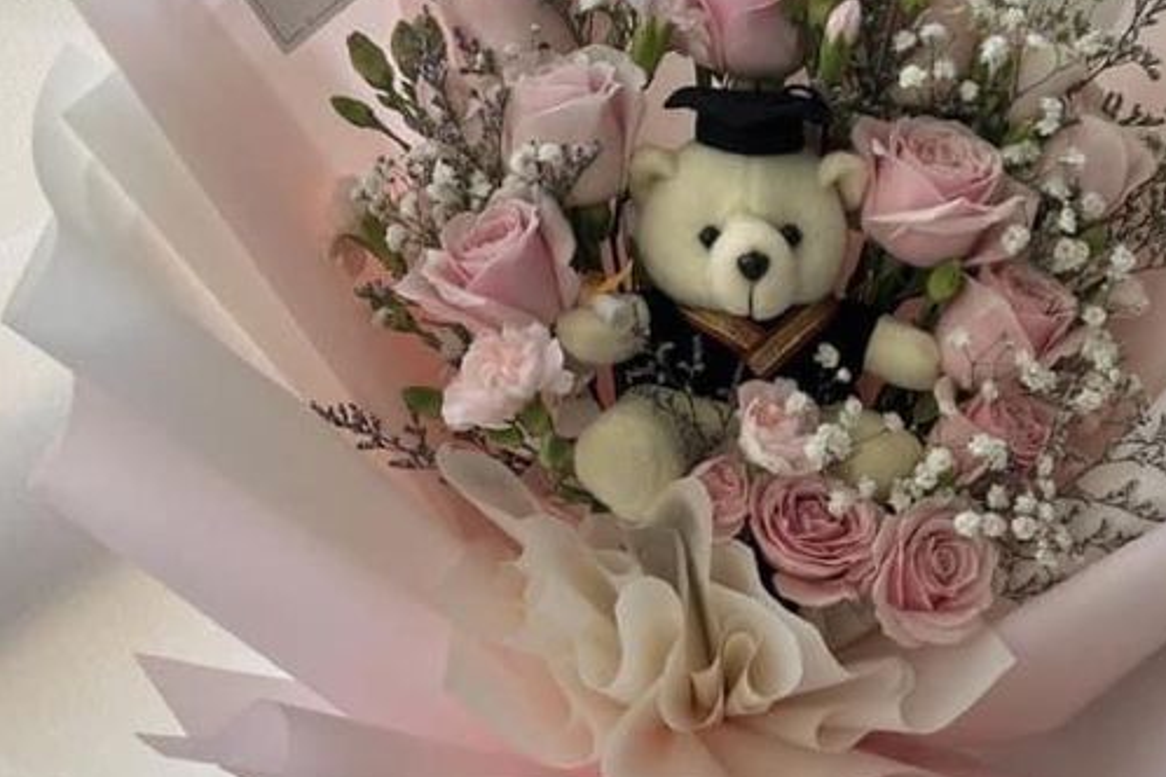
1. Looking at this photo, what's the depth of the black graduation cap seen at (752, 118) in m?
Roughly 0.789 meters.
2. Give me the depth of the spot at pixel (146, 59). (Unit: m)
Close to 0.800 meters.
3. what is distance of the teddy bear seen at (736, 298) to the camera
(Unit: m)
Maybe 0.783 meters.
4. what depth is the spot at pixel (951, 200) at
(Unit: m)
Somewhere near 0.770 meters.
5. Tell me how far into the scene the spot at pixel (689, 644) sits, measured from the camera. (Unit: m)
0.802 meters or so.
6. How far apart are the spot at pixel (951, 200) and the teddy bear seen at (736, 298) in real space, point to point in m?
Around 0.075 meters, point to point.
